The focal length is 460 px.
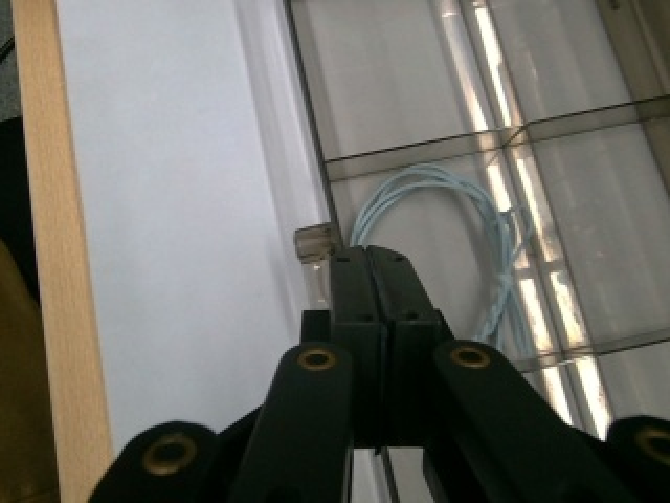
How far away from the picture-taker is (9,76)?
800 mm

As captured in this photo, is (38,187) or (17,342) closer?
(38,187)

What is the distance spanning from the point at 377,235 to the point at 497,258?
41 mm

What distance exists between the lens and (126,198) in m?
0.149

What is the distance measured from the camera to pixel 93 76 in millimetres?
156

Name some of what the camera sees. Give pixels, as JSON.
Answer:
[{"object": "coiled pale blue cable", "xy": [467, 246]}]

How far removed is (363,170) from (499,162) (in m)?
0.048

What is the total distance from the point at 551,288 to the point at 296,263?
0.281 feet

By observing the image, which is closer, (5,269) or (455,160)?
(455,160)

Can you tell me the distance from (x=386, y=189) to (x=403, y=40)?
0.057m

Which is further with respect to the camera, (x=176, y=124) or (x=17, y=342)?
(x=17, y=342)

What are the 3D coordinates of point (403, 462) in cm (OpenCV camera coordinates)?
(2.0, 6.3, 13.7)

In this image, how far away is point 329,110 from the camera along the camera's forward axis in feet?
0.523

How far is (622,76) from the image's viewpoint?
0.169 m

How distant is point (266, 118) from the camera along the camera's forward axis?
0.516 feet

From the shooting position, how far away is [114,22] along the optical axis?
0.160 m

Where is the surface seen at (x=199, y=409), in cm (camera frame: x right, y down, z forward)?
(-4.2, 4.9, 13.9)

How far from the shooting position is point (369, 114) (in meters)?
0.160
